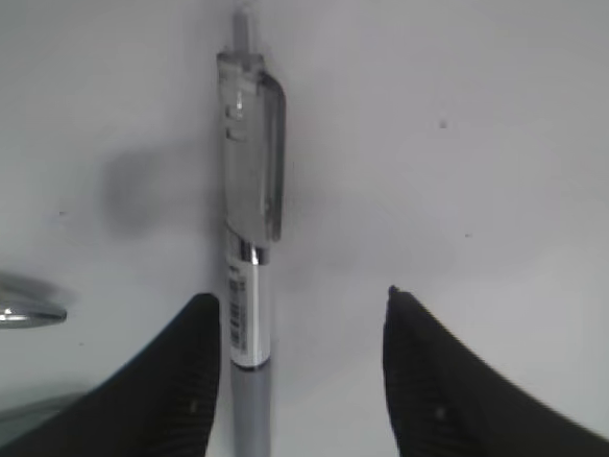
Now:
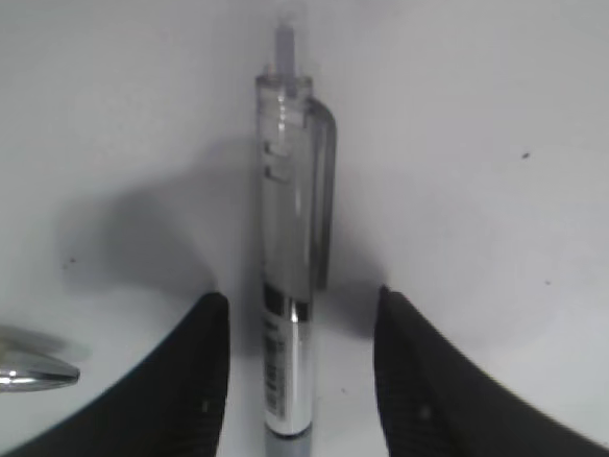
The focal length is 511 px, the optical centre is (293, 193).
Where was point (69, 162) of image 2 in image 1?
[60, 125]
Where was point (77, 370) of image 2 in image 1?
[65, 311]
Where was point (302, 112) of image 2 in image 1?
[256, 82]
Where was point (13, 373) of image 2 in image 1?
[8, 311]
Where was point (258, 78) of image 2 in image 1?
[218, 55]
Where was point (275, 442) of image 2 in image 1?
[239, 374]
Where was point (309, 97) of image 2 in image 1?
[261, 71]
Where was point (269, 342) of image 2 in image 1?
[232, 283]
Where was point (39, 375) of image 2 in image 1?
[31, 313]
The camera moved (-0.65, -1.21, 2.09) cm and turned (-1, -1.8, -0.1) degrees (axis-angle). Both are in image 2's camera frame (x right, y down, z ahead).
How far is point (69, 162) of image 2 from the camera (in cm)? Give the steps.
In image 1: (60, 125)
Lens distortion: small
Without the rotation = (60, 125) rotated by (1, 1.8, 0.1) degrees = (79, 117)
Parallax in y = 117 - 162 = -45 px
Pixels from centre = 117 - 193 = -76 px
Depth = (focal length * move down - pixels from centre * move ahead) / parallax = (511 * (-1.21) - (-76) * 2.09) / (-45) = (-618.31 - (-158.84)) / (-45) = -459.47 / (-45) = 10.2 cm
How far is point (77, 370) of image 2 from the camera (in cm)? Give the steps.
In image 1: (65, 311)
Lens distortion: small
Without the rotation = (65, 311) rotated by (1, 1.8, 0.1) degrees = (85, 300)
Parallax in y = 300 - 370 = -70 px
Pixels from centre = 300 - 193 = 107 px
Depth = (focal length * move down - pixels from centre * move ahead) / parallax = (511 * (-1.21) - 107 * 2.09) / (-70) = (-618.31 - 223.63) / (-70) = -841.94 / (-70) = 12.0 cm
